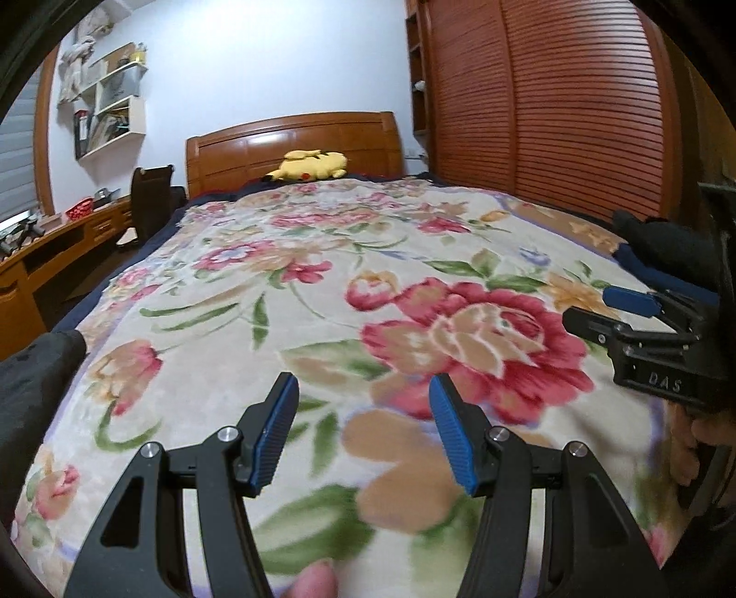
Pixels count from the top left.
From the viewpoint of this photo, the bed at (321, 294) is 40.9 cm away.
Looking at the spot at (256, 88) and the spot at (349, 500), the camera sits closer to the spot at (349, 500).
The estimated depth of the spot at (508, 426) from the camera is 18.0 cm.
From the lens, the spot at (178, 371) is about 26.3 cm away.
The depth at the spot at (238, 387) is 24.7 cm.
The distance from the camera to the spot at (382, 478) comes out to 16.2 cm.
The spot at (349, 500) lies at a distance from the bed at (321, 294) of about 30.0 cm.
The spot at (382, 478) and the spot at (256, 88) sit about 210.9 cm from each other.
